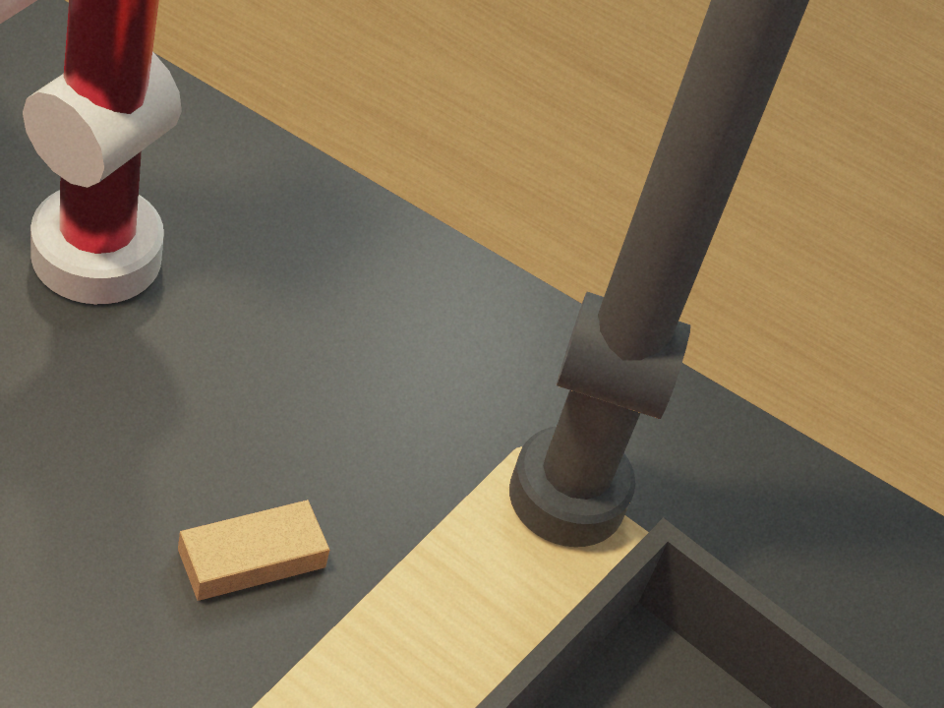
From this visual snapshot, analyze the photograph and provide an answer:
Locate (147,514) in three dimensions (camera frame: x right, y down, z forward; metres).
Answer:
(-0.207, 0.102, 1.158)

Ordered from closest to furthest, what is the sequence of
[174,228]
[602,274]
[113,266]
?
1. [113,266]
2. [174,228]
3. [602,274]

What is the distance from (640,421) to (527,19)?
177.2 centimetres

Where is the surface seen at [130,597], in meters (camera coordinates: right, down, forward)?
(-0.210, 0.150, 1.118)

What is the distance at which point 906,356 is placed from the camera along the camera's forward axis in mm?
2627

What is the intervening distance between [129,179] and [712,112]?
1.428 ft

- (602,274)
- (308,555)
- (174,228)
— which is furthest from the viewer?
(602,274)

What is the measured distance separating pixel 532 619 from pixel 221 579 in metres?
0.200

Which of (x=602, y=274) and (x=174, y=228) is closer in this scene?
(x=174, y=228)

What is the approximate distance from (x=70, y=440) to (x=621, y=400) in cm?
36.4

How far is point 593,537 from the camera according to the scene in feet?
3.919

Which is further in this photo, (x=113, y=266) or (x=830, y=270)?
(x=830, y=270)

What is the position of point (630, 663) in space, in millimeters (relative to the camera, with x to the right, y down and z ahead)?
(101, 196, 1151)

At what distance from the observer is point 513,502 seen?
120.7 cm

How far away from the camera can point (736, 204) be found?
2766 mm

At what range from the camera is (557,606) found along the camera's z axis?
46.12 inches

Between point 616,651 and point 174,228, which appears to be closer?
point 616,651

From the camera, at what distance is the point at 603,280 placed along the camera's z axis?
2611mm

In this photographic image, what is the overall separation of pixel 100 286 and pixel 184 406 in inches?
4.10

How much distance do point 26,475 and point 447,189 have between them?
1.564m

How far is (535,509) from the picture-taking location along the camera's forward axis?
118.5cm

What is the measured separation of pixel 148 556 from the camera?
113.9 centimetres

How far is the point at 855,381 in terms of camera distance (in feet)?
8.457
